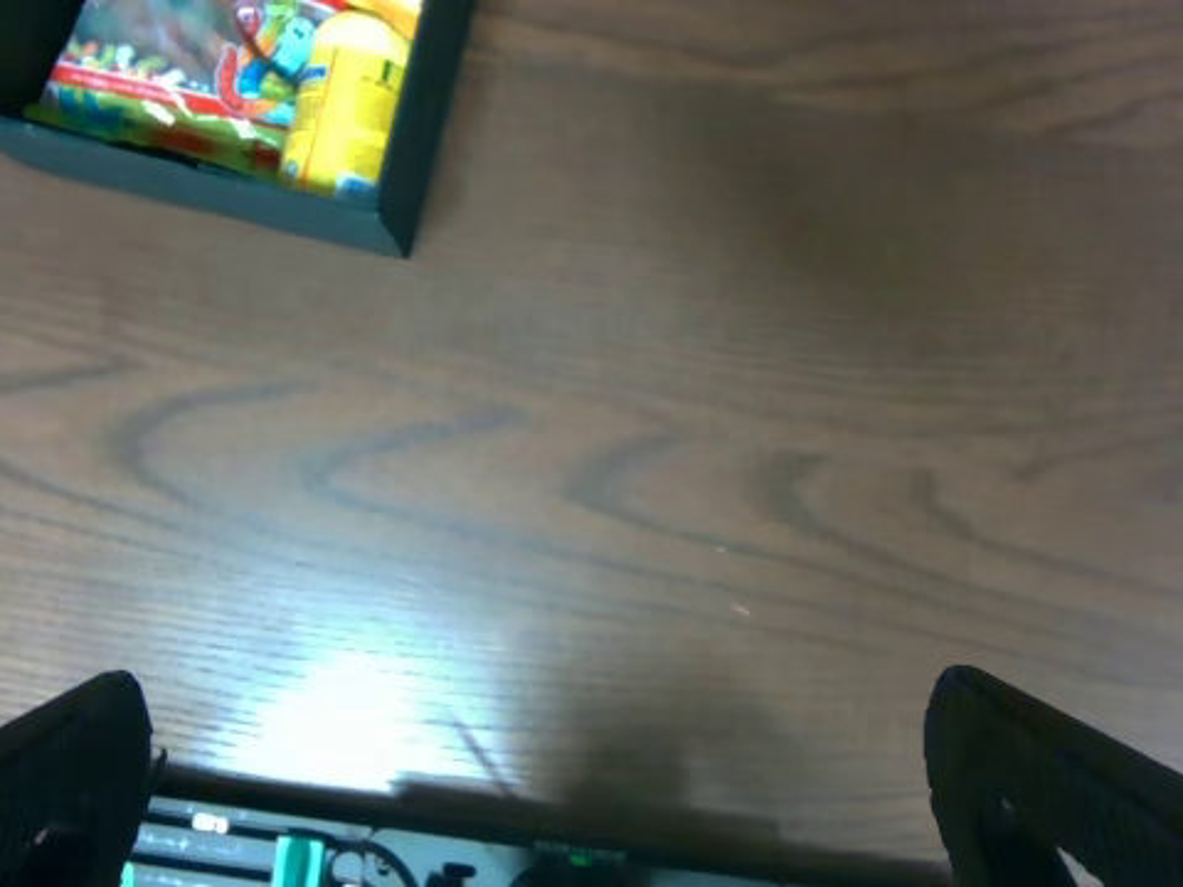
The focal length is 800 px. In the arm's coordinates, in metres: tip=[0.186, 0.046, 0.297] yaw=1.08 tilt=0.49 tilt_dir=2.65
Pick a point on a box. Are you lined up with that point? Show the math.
Box: at (8, 35)
Spot straight below the gripper: (526, 546)
Gap right in the picture ≈ -0.249 m
Gap up in the picture ≈ 0.242 m
Picture right, in the arm's axes = (cos(yaw), sin(yaw)) = (cos(1.08), sin(1.08)) = (0.471, 0.882)
Picture up, in the arm's axes = (-sin(yaw), cos(yaw)) = (-0.882, 0.471)
Move = gap right × picture right + gap up × picture up = -0.249 × (0.471, 0.882) + 0.242 × (-0.882, 0.471) = (-0.331, -0.106) m
New position = tip + move = (0.186, 0.046) + (-0.331, -0.106) = (-0.145, -0.060) m
Length of the move = √((-0.331)² + (-0.106)²) = 0.348 m
Lined up (within 0.02 m)? 0.348 ≥ 0.02, so no
